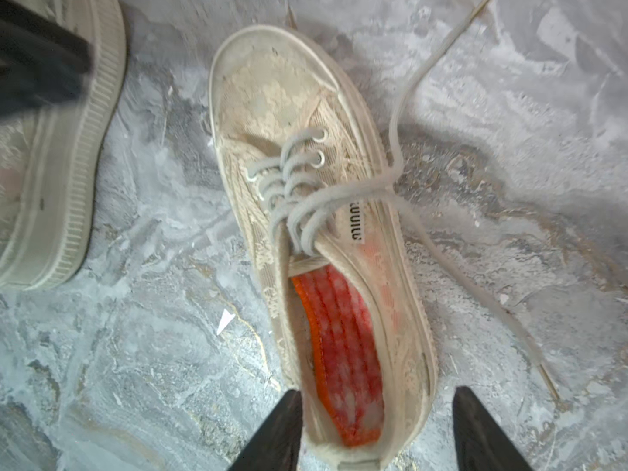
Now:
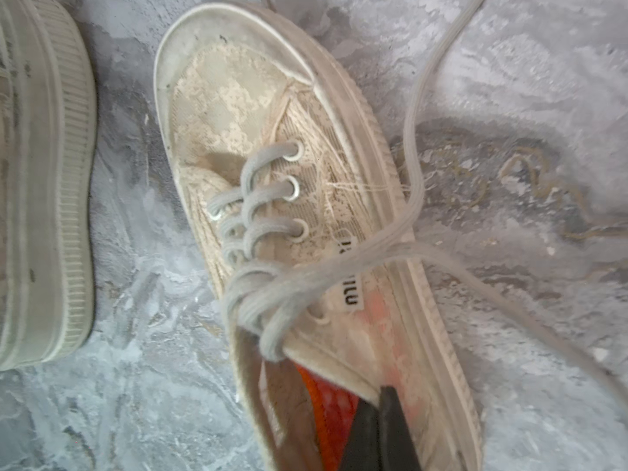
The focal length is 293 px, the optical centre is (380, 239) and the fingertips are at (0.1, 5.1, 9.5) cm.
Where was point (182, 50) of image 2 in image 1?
[240, 54]
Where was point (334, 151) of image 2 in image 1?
[349, 139]
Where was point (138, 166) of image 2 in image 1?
[156, 127]
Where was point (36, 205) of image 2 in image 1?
[56, 145]
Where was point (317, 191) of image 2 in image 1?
[336, 163]
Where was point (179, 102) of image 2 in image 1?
[230, 91]
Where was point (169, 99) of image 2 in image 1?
[222, 87]
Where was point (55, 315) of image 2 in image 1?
[53, 244]
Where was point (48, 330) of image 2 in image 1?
[44, 256]
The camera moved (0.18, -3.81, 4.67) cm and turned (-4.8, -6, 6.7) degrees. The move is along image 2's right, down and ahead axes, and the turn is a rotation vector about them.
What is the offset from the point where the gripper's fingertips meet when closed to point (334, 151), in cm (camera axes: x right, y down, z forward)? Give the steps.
Match in image 1: (349, 139)
Lens distortion: small, but non-square pixels can throw off triangulation
Depth by eye ≈ 11.6 cm
Right of the camera ≈ -1.8 cm
Down from the camera ≈ -3.2 cm
Offset = (right, down, depth) - fingertips = (-1.8, -3.2, 11.6) - (0.1, 5.1, 9.5) = (-1.9, -8.3, 2.1) cm
Would closing now pinch that exact spot? no
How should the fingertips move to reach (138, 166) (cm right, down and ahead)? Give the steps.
Match in image 1: (156, 127)
Lens distortion: small
With the camera's turn undone = (156, 127) rotated by (4.8, 6, -6.7) degrees = (183, 132)
Parallax in x = 183 - 138 = 45 px
Pixels from centre = 183 - 380 = -197 px
Depth = (focal length × move right - pixels from centre × move ahead) / parallax = (293 × 0.18 - (-197) × 4.67) / 45 = (52.74 - (-919.99)) / 45 = 972.73 / 45 = 21.6 cm
Right of the camera ≈ -17.8 cm
Down from the camera ≈ -5.0 cm
Offset = (right, down, depth) - fingertips = (-17.8, -5.0, 21.6) - (0.1, 5.1, 9.5) = (-17.9, -10.1, 12.1) cm
Would closing now pinch that exact spot? no
